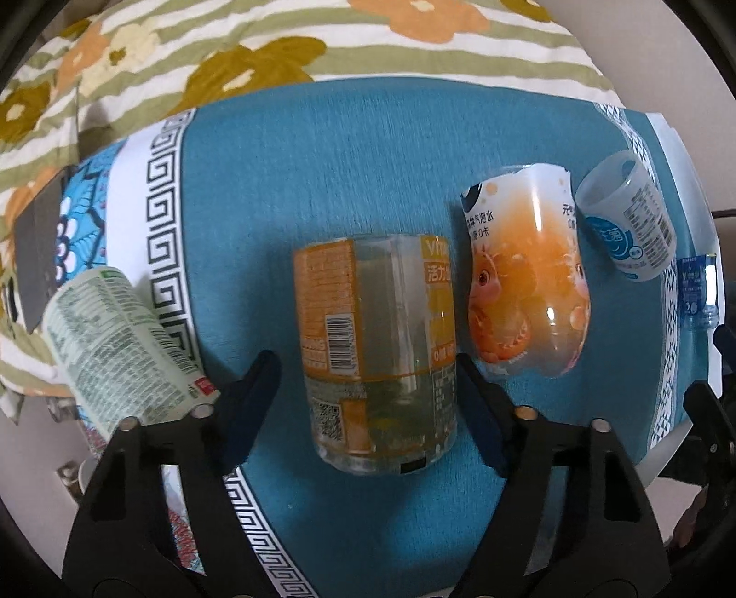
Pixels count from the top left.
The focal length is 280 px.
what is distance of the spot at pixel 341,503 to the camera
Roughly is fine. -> Roughly 0.13 meters.
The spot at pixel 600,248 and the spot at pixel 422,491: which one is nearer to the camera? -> The spot at pixel 422,491.
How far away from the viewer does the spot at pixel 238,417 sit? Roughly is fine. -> Roughly 0.07 meters.
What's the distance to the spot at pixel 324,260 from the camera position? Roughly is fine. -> Roughly 0.08 meters.
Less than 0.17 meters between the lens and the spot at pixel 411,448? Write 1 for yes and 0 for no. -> 1
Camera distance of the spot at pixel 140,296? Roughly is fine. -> Roughly 0.12 meters.
